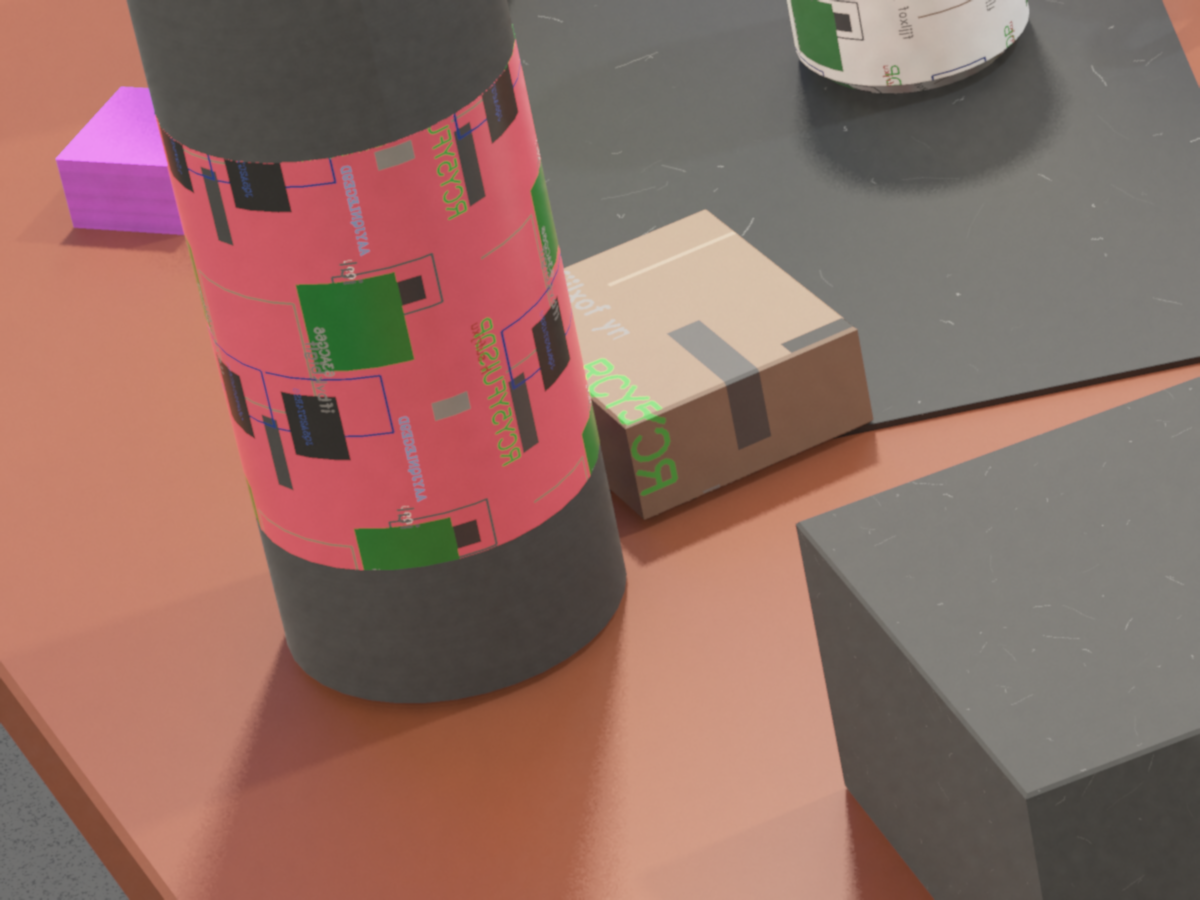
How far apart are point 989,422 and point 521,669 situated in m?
0.151

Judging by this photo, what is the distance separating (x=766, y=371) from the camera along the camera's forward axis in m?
1.417

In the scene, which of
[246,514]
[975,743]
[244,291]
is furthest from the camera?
[246,514]

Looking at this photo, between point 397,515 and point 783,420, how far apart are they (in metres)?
0.133

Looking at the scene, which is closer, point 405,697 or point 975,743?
point 975,743

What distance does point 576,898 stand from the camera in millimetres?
1292

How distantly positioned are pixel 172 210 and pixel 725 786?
34.6cm

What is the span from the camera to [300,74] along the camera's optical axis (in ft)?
4.179

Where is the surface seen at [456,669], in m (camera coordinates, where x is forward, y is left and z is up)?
(1.362, 0.035, -0.054)

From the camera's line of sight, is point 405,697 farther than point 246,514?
No

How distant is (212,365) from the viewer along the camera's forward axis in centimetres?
153.0

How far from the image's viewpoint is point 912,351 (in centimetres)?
146.7

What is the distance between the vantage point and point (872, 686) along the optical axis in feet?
4.116

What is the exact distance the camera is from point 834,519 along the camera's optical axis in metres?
1.268

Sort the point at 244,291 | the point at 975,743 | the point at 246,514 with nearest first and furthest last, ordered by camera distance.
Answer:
the point at 975,743 → the point at 244,291 → the point at 246,514

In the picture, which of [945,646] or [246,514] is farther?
[246,514]

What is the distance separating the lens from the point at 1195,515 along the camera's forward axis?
124.3cm

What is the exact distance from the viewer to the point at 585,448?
1.364 m

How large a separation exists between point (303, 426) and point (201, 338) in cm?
21.8

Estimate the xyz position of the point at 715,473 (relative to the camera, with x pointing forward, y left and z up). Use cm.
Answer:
(142.3, -3.0, -0.6)

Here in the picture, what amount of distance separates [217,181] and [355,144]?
37 mm

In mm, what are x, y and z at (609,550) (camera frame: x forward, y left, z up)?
(1382, -2, -25)

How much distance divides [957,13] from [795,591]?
24.9 centimetres
